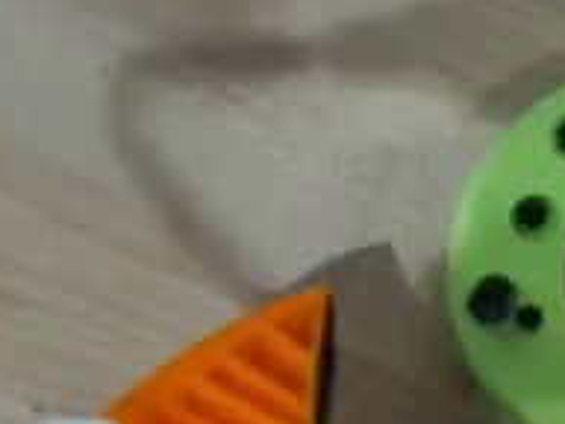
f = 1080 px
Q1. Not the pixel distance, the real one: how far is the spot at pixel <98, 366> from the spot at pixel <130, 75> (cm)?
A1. 7.0 cm

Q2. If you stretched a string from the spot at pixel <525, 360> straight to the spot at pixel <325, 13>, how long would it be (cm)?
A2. 9.1 cm

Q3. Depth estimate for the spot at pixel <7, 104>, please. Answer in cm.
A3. 26.5 cm

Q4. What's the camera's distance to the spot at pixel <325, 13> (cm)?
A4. 25.0 cm

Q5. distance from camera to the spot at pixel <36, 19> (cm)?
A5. 26.2 cm

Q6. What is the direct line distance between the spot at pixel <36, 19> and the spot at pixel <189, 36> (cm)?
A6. 3.6 cm

